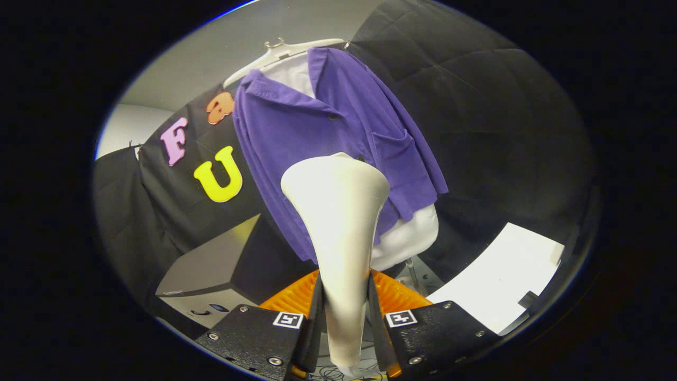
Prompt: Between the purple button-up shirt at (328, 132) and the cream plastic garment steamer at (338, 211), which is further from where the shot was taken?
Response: Farther: the purple button-up shirt

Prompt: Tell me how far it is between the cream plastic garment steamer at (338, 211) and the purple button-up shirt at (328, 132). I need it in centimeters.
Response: It's about 27.9 centimeters.

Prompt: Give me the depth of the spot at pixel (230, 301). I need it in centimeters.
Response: 20.8 centimeters or so.

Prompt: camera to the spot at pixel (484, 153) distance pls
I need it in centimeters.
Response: Roughly 53.0 centimeters.

